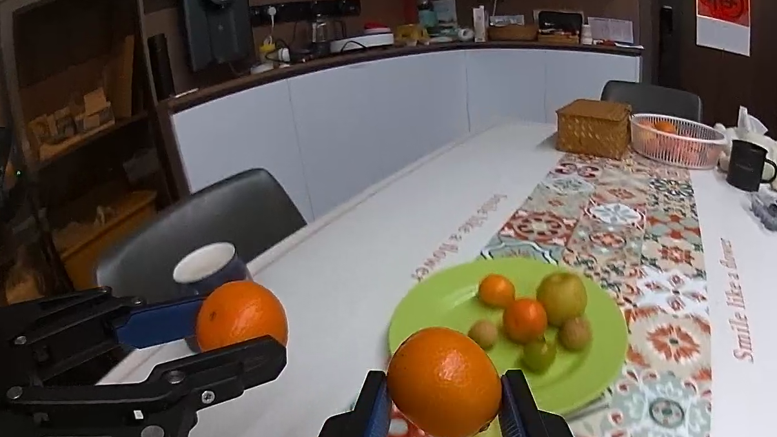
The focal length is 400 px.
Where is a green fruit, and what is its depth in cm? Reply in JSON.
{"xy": [562, 292], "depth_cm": 34.6}
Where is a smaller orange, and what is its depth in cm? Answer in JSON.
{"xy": [526, 315], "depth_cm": 33.7}
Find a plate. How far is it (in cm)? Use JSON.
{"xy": [576, 379], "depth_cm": 30.2}
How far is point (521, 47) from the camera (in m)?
1.719
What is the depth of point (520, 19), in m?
1.850
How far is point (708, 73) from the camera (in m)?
1.643
